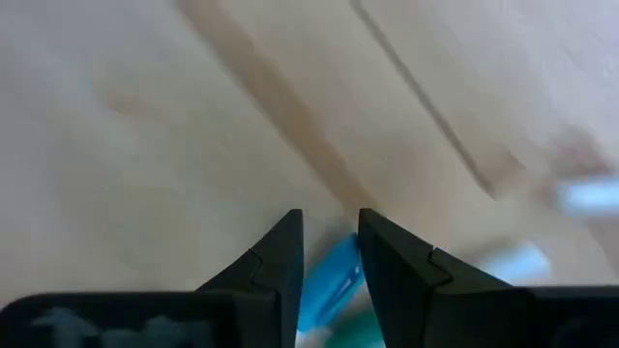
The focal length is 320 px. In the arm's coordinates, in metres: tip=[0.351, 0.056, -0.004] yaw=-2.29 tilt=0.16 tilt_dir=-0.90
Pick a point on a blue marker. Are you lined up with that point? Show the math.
Blue marker: pixel (329, 280)
Spot straight below the gripper: (336, 220)
Offset right in the picture: about -0.003 m
Offset up in the picture: about -0.021 m
Picture right, in the arm's axes = (cos(yaw), sin(yaw)) = (cos(-2.29), sin(-2.29)) = (-0.659, -0.752)
Picture up, in the arm's axes = (-sin(yaw), cos(yaw)) = (0.752, -0.659)
Move = offset right * picture right + offset up * picture up = -0.003 * (-0.659, -0.752) + (-0.021) * (0.752, -0.659) = (-0.014, 0.016) m
New position = tip + move = (0.351, 0.056) + (-0.014, 0.016) = (0.337, 0.072) m
Length of the move = sqrt((-0.014)^2 + 0.016^2) = 0.021 m
Lined up (within 0.02 m)? 0.021 >= 0.02, so no
